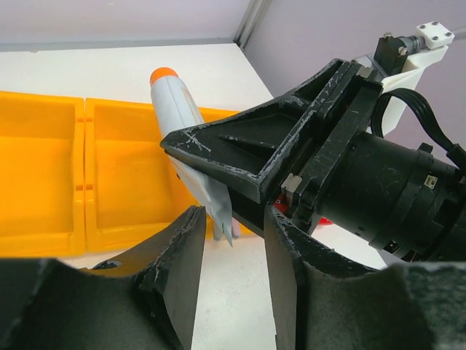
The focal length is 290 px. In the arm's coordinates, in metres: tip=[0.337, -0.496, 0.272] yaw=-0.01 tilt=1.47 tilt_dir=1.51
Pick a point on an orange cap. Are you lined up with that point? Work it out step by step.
Orange cap: at (161, 72)
Where the gripper would land if lowered vertically: (151, 297)
Offset right in the picture ~ -0.050 m (measured in the arm's xy plane; from this camera angle, the point appears right of the landing spot)
Offset up in the picture ~ 0.146 m
Picture right, in the arm's axes = (cos(yaw), sin(yaw)) = (cos(-0.01), sin(-0.01)) = (1.000, -0.010)
Picture up, in the arm's axes = (-sin(yaw), cos(yaw)) = (0.010, 1.000)
Move = offset right * picture right + offset up * picture up = -0.050 * (1.000, -0.010) + 0.146 * (0.010, 1.000) = (-0.049, 0.146) m
Target = tip + move = (0.337, -0.496) + (-0.049, 0.146) = (0.288, -0.350) m
Length of the move = sqrt((-0.049)**2 + 0.146**2) = 0.154 m
Lined up (within 0.02 m)? 0.154 >= 0.02, so no
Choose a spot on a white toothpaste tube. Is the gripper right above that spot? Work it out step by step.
White toothpaste tube: at (177, 111)
Where the gripper would land if lowered vertically: (151, 297)
Offset right in the picture ~ -0.033 m (measured in the arm's xy plane; from this camera angle, the point appears right of the landing spot)
Offset up in the picture ~ 0.090 m
Picture right, in the arm's axes = (cos(yaw), sin(yaw)) = (cos(-0.01), sin(-0.01)) = (1.000, -0.010)
Picture up, in the arm's axes = (-sin(yaw), cos(yaw)) = (0.010, 1.000)
Move = offset right * picture right + offset up * picture up = -0.033 * (1.000, -0.010) + 0.090 * (0.010, 1.000) = (-0.032, 0.090) m
Target = tip + move = (0.337, -0.496) + (-0.032, 0.090) = (0.305, -0.406) m
Length of the move = sqrt((-0.032)**2 + 0.090**2) = 0.096 m
Lined up (within 0.02 m)? 0.096 >= 0.02, so no
